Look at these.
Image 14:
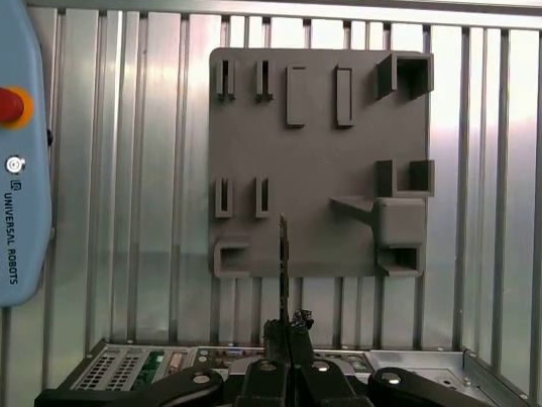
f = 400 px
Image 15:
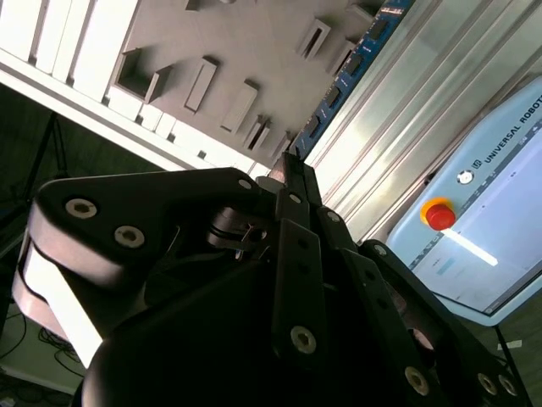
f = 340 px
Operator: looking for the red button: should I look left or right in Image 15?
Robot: right
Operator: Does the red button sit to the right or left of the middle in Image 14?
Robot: left
